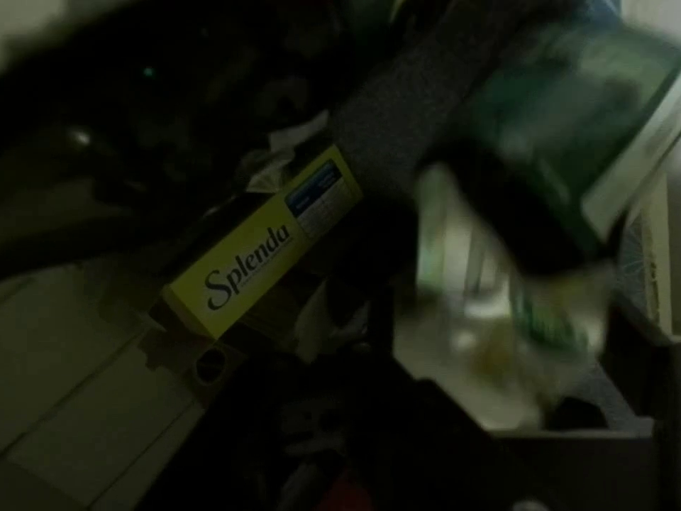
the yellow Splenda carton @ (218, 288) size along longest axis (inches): 5.8
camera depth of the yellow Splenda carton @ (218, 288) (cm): 31.6
